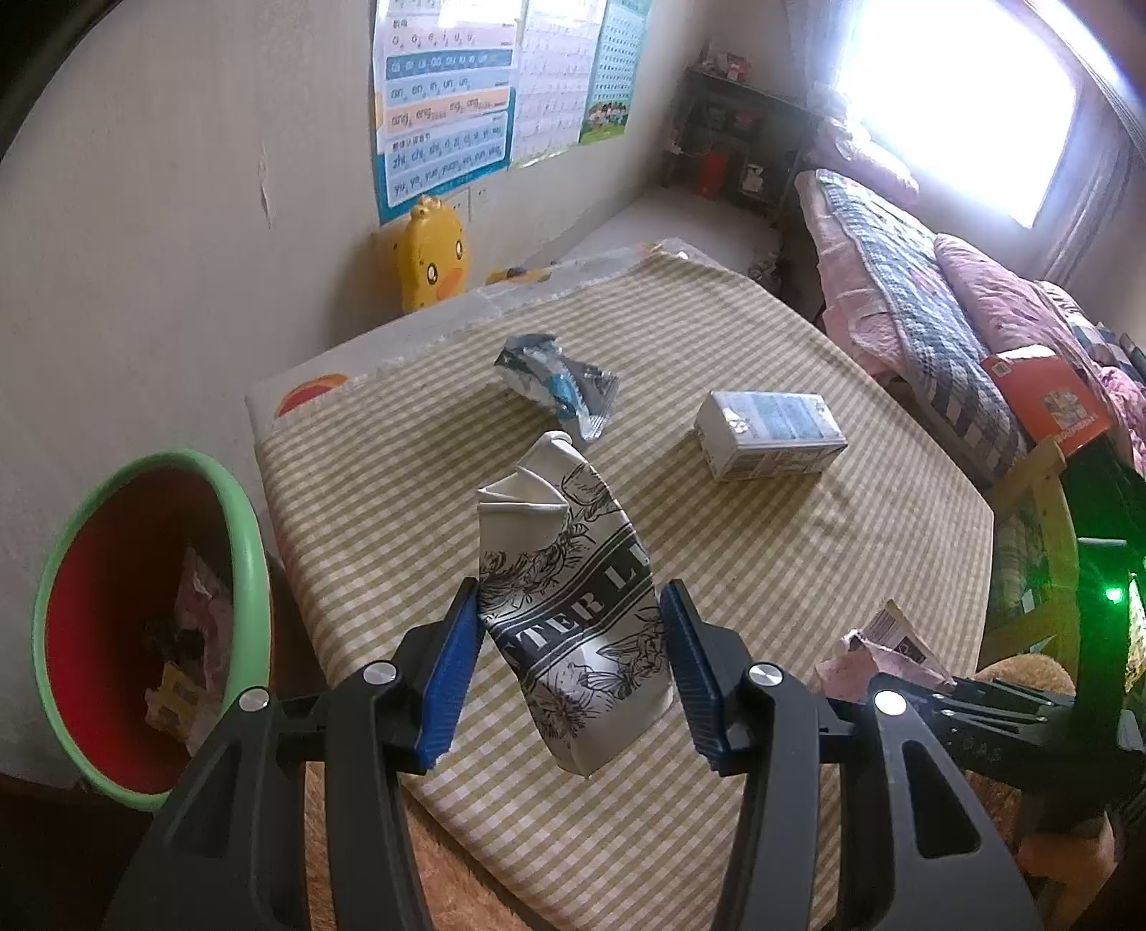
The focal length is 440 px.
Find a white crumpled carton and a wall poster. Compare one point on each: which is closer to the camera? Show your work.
White crumpled carton: at (574, 609), depth ≈ 10.9 cm
Wall poster: at (445, 115), depth ≈ 52.2 cm
Compare the depths: 10.9 < 52.2
Closer to the camera: white crumpled carton
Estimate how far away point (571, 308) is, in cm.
38.1
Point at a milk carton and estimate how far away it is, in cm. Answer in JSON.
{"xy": [771, 434], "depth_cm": 27.5}
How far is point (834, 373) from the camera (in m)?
0.399
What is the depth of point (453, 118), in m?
0.543
